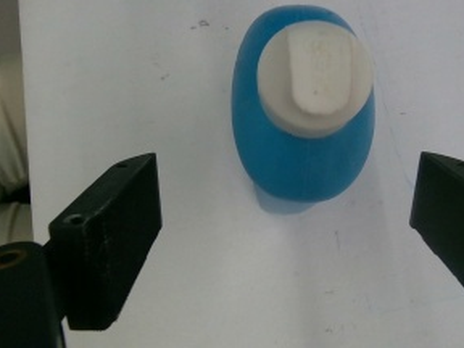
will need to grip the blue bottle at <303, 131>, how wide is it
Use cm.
about 4.8 cm
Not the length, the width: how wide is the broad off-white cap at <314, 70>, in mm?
about 32 mm
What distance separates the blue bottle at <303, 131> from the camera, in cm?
about 9.9 cm
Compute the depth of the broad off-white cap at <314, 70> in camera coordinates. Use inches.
about 3.6 in
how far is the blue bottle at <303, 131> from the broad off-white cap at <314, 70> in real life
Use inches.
about 0.7 in
